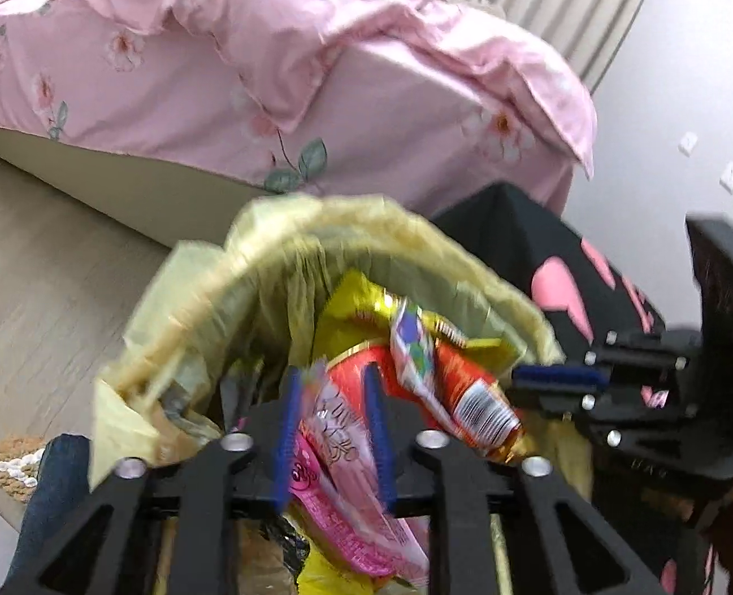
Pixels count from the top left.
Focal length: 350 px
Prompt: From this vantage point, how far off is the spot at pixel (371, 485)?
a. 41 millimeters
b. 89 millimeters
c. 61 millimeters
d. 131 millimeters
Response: d

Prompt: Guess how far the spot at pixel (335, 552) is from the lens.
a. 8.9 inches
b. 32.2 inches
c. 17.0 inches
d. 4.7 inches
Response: d

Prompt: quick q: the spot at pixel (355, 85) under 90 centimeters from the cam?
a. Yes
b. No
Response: a

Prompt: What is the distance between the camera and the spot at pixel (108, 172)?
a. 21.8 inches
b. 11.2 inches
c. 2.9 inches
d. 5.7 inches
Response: a

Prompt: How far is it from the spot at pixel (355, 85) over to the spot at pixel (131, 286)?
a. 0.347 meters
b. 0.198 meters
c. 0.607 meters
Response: c

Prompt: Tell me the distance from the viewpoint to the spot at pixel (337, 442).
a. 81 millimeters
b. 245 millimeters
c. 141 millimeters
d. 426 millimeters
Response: c

